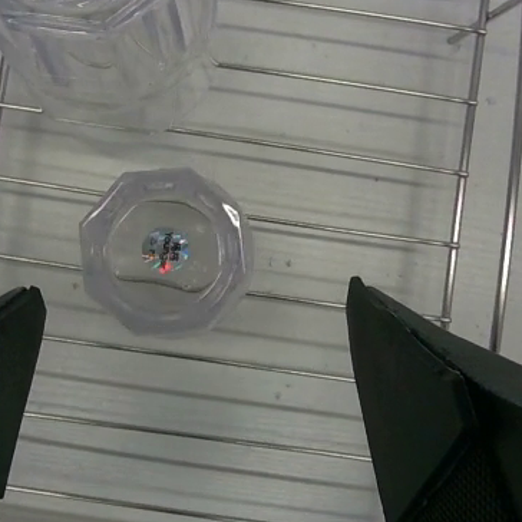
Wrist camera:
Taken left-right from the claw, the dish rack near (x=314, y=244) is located 2.0in to the right.
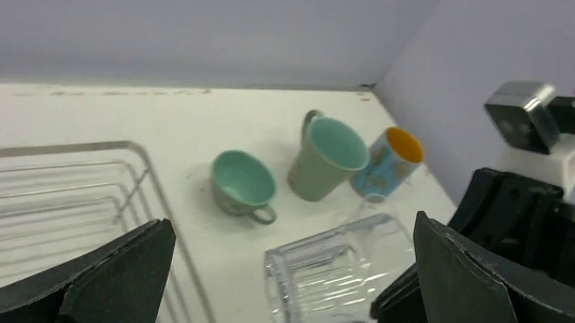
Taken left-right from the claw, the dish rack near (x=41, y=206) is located 11.8in to the left.
